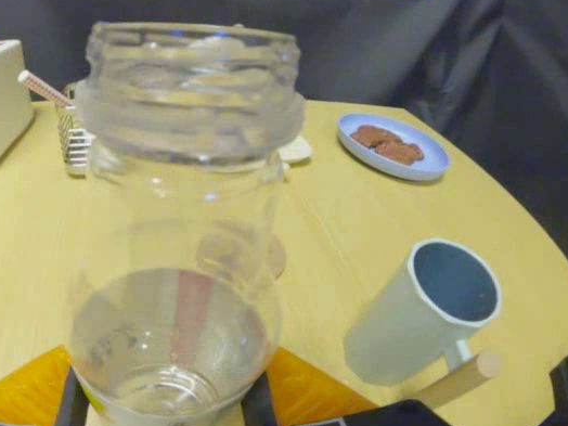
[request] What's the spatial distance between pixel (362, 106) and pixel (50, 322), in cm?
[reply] 75.0 centimetres
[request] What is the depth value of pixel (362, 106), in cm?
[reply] 76.0 centimetres
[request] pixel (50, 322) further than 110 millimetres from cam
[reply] Yes
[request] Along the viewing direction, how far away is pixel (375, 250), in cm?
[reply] 35.8 centimetres
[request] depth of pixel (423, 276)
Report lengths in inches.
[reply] 9.8 inches
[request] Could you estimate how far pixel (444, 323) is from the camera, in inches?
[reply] 7.1 inches
